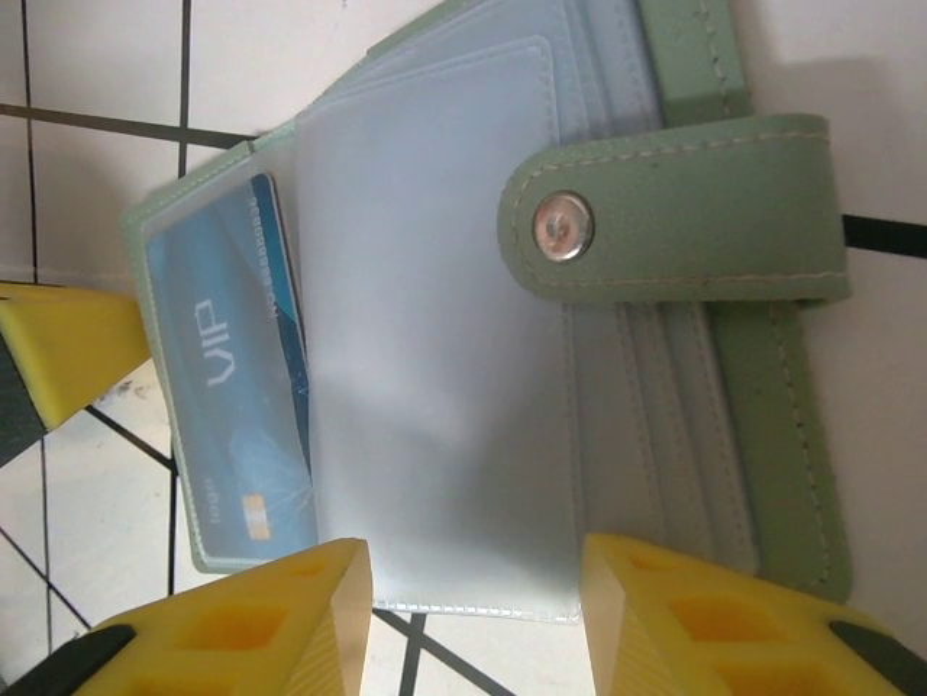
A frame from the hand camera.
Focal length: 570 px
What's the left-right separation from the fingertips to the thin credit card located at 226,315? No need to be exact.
Probably 2 inches to the left.
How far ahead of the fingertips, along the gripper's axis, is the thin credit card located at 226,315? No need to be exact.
Close to 2 inches.
